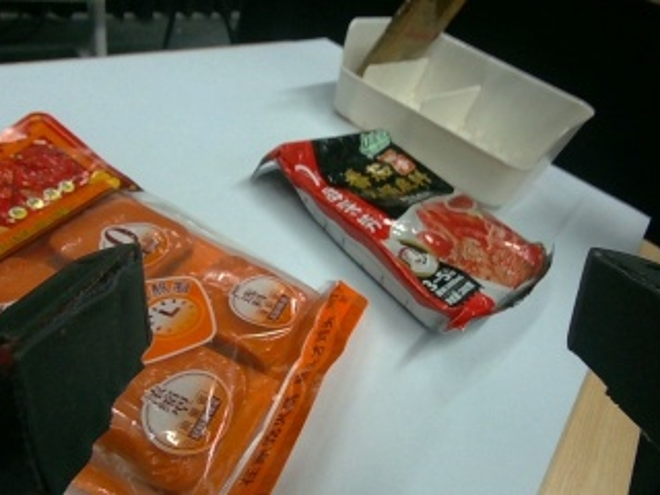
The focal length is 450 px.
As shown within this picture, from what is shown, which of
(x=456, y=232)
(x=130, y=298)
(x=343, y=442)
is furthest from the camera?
(x=456, y=232)

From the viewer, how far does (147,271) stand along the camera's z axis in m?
0.230

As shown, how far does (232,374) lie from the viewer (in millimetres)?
195

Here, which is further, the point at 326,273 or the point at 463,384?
the point at 326,273

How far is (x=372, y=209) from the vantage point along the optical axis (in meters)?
0.327

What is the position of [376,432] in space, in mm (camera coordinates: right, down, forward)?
(23, 91, 222)

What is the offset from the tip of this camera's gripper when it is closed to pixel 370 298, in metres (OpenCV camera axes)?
(0.019, 0.025, 0.179)

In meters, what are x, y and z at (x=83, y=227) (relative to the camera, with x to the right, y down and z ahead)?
(-0.135, -0.011, 0.240)

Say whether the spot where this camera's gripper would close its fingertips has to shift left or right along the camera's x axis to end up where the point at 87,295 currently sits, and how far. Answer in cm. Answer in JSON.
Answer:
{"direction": "left", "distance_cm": 4.3}

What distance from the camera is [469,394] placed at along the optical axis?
0.256 meters

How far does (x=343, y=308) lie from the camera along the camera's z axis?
24.5cm

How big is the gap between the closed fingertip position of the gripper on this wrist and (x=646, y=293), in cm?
6.0

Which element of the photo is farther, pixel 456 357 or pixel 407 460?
pixel 456 357

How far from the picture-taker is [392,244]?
0.299 m

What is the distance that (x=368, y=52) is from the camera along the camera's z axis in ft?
1.577

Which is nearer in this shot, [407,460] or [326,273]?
[407,460]

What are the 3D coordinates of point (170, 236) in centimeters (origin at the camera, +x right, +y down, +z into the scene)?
(-9.1, -0.6, 25.2)

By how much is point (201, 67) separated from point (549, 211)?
400 mm

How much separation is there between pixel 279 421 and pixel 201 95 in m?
0.348

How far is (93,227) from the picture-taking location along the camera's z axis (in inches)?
9.47

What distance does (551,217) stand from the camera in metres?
0.453

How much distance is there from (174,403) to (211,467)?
2.9cm

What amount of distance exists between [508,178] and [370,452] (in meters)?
0.280

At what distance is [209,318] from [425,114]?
31.5 cm

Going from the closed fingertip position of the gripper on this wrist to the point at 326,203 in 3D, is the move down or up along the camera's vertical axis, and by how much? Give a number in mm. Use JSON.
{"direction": "up", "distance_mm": 38}

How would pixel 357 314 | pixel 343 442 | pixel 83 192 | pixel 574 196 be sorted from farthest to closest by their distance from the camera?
pixel 574 196 → pixel 83 192 → pixel 357 314 → pixel 343 442

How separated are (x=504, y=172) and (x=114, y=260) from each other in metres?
0.377
